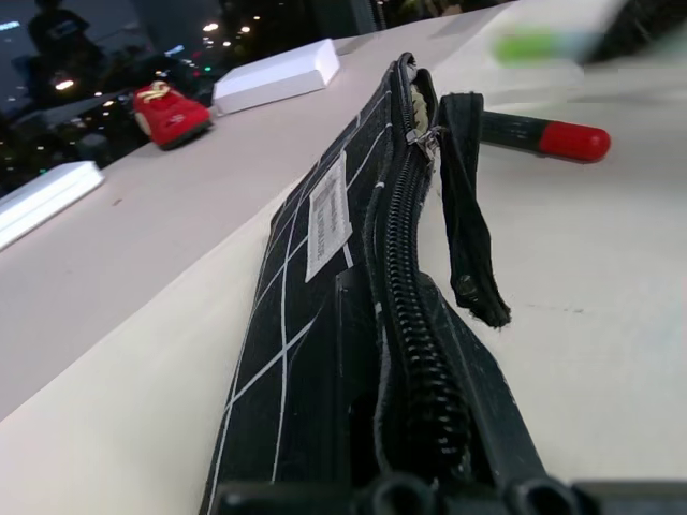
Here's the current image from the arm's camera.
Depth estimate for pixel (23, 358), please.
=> 26 cm
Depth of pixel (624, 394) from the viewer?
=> 12 cm
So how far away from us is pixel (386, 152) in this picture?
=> 12 cm
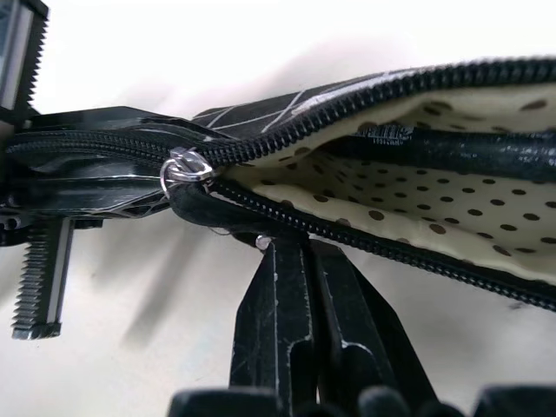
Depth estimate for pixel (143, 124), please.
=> 9 cm
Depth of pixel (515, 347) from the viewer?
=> 11 cm
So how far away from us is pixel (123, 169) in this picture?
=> 9 cm
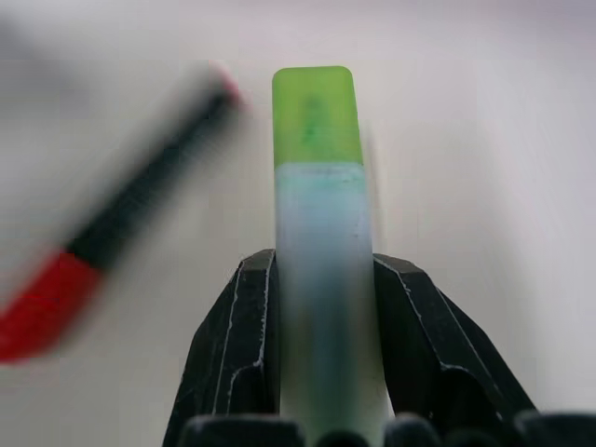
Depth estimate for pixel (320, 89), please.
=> 10 cm
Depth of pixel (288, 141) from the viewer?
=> 10 cm
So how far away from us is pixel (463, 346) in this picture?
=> 6 cm
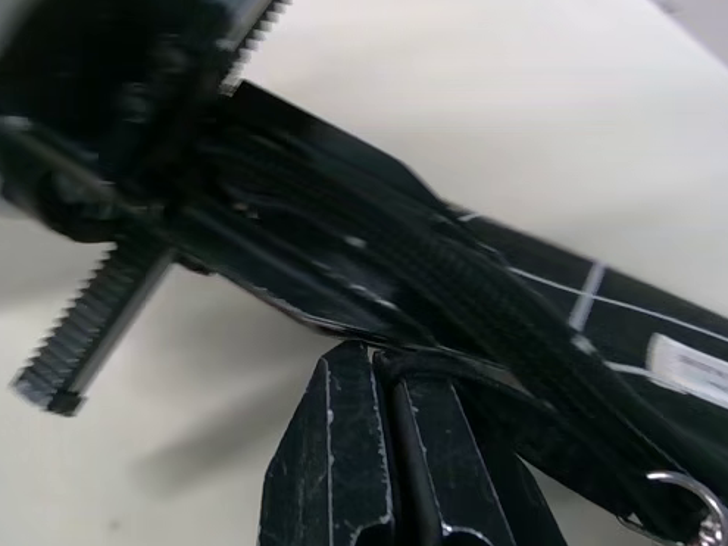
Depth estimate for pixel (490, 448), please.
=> 7 cm
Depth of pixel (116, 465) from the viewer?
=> 14 cm
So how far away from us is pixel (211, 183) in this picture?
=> 10 cm
